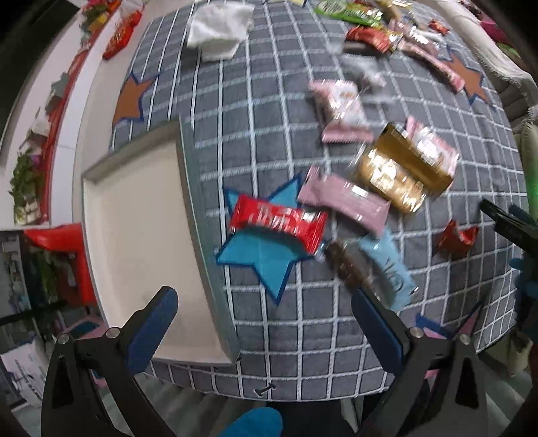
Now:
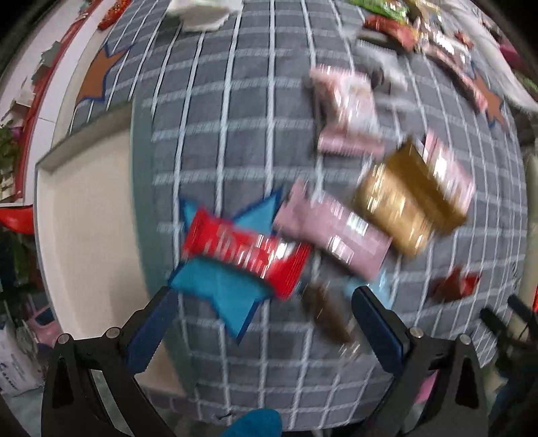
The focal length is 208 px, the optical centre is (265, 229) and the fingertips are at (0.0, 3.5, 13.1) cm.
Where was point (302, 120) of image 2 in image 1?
[309, 123]
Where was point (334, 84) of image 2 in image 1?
[328, 92]
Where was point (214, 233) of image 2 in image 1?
[254, 208]
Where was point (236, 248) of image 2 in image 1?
[272, 217]
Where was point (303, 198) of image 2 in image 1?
[317, 178]
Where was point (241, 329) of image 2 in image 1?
[279, 291]
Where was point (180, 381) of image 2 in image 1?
[224, 350]
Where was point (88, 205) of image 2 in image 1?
[139, 206]
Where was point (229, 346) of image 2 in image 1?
[269, 308]
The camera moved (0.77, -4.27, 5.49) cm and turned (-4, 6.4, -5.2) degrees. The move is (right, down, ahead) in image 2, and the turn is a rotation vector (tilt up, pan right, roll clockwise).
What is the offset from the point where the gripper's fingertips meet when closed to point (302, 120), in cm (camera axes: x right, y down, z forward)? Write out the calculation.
In image 1: (309, 123)
Lens distortion: too large to triangulate
Estimated depth ≈ 17.2 cm
Right of the camera ≈ 3.4 cm
Down from the camera ≈ -10.1 cm
Offset = (right, down, depth) - fingertips = (3.4, -10.1, 17.2) - (0.0, 3.5, 13.1) = (3.4, -13.6, 4.1) cm
Would closing now pinch that exact spot? no
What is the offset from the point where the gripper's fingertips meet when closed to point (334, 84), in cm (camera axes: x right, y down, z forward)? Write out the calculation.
In image 1: (328, 92)
Lens distortion: too large to triangulate
Estimated depth ≈ 15.0 cm
Right of the camera ≈ 6.4 cm
Down from the camera ≈ -13.4 cm
Offset = (right, down, depth) - fingertips = (6.4, -13.4, 15.0) - (0.0, 3.5, 13.1) = (6.4, -16.9, 1.9) cm
Would closing now pinch that exact spot? no
